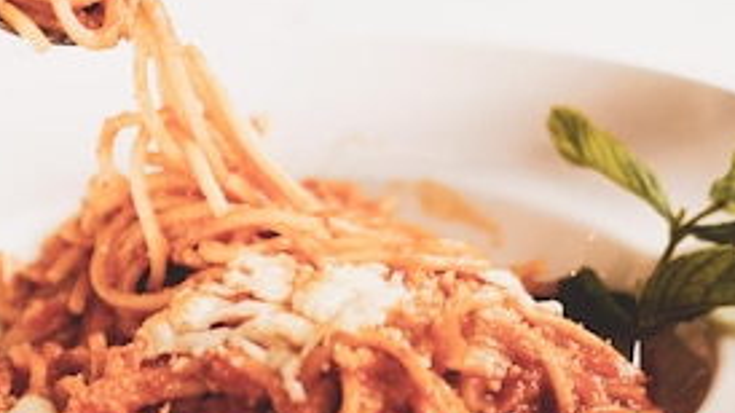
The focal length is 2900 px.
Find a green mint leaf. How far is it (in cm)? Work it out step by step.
Location: (604, 156)
Opposite edges: (551, 113), (674, 215)
Span in pixels = sqrt((674 - 551)^2 + (215 - 113)^2) = 160 px
Real span ≈ 3.8 cm
Depth = focal length * real span / span in pixels = 2900 * 3.8 / 160 = 68.9 cm
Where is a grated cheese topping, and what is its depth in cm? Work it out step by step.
Location: (274, 309)
Opposite edges: (140, 328), (409, 290)
Span in pixels = sqrt((409 - 140)^2 + (328 - 290)^2) = 272 px
Real span ≈ 5.8 cm
Depth = focal length * real span / span in pixels = 2900 * 5.8 / 272 = 61.8 cm
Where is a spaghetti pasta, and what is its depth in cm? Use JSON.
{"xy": [253, 325], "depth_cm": 61.9}
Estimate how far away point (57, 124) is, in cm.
74.0
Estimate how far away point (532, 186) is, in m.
0.722
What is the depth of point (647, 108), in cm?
72.0
